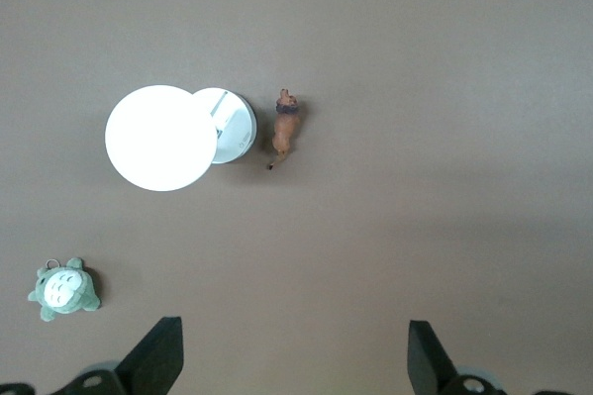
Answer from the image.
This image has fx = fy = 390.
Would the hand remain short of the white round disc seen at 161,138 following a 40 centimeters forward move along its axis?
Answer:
No
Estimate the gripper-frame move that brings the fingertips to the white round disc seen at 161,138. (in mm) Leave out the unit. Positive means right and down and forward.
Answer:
-162, -104, 263
